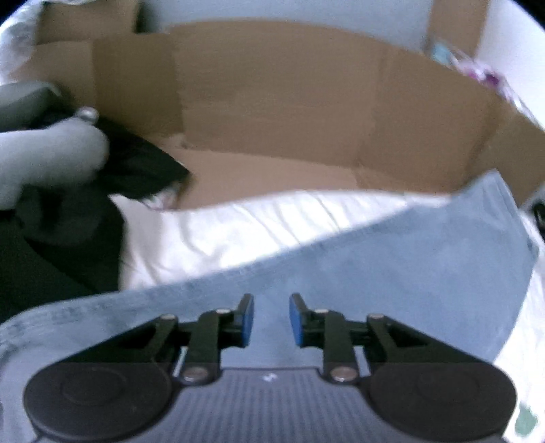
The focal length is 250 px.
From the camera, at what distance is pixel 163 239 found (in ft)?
0.773

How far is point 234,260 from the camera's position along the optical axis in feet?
0.736

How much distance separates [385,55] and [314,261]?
27.0 centimetres

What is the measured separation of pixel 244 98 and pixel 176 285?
0.236 m

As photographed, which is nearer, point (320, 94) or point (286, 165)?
point (320, 94)

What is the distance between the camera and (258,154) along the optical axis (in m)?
0.351

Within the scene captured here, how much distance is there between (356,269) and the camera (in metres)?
0.202

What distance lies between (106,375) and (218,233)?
0.202 meters

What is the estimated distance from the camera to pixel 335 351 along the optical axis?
65mm

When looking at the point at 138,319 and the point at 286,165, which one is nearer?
the point at 138,319

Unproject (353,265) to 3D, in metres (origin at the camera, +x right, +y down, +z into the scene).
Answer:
(0.073, 0.031, 0.205)

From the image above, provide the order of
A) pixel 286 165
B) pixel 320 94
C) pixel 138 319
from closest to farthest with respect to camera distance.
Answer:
pixel 138 319
pixel 320 94
pixel 286 165

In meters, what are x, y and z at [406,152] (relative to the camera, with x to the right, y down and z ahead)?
(0.216, -0.120, 0.337)

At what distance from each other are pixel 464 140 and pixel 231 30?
356mm

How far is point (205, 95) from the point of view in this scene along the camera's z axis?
0.924 feet

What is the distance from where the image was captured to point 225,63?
248 mm

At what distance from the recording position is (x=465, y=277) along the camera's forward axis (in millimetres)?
193

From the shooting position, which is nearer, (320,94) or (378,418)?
(378,418)

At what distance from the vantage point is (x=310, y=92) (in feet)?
0.907

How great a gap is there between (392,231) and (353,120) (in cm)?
16.3

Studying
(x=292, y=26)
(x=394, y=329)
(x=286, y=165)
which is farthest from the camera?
(x=286, y=165)

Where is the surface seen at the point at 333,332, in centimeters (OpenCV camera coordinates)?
(2.2, 3.6, 7.9)

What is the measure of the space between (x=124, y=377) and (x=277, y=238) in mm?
202
